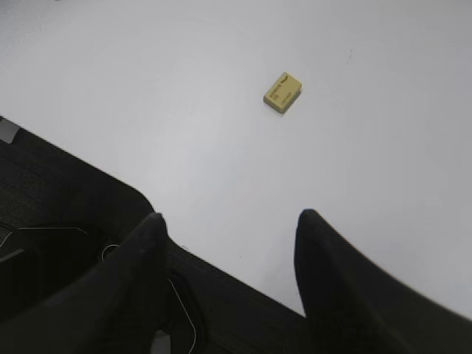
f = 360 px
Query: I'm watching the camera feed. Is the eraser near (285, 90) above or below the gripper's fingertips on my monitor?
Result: Above.
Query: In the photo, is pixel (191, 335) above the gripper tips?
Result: No.
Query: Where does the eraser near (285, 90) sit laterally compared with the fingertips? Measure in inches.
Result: 2.0 in right.
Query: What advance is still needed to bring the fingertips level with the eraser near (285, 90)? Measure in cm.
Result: 22.8 cm.
